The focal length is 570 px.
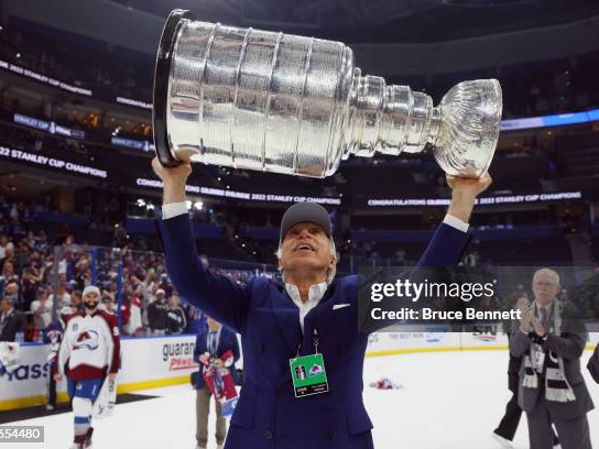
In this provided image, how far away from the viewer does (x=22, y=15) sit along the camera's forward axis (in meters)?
25.5

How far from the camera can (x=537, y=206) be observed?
31.3 m

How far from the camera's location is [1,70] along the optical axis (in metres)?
21.3

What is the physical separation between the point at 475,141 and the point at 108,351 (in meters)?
5.18

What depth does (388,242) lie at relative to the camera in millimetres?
31050

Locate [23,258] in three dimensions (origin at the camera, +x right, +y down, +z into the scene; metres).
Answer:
(-4.83, 0.59, 9.98)

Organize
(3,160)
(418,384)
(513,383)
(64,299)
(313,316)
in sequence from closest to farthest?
(313,316) → (513,383) → (64,299) → (418,384) → (3,160)

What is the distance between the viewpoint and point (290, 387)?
1.57 metres

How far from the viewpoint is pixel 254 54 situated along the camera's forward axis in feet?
4.19

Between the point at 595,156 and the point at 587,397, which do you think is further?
the point at 595,156

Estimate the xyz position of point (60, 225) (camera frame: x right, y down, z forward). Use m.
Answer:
(-8.96, 0.02, 21.34)

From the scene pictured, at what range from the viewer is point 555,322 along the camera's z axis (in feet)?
7.39

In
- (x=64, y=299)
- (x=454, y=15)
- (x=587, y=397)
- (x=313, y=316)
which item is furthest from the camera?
(x=454, y=15)

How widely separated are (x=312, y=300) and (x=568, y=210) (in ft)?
105

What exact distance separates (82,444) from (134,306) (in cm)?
470

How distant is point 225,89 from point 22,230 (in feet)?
62.3

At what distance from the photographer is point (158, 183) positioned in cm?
2599

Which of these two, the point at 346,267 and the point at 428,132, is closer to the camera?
the point at 428,132

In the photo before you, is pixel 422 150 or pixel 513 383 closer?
pixel 422 150

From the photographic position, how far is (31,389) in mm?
8173

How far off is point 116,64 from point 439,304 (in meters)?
30.0

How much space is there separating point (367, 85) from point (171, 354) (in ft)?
32.6

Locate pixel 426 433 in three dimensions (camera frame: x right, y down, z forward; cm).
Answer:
(148, 244, 667)
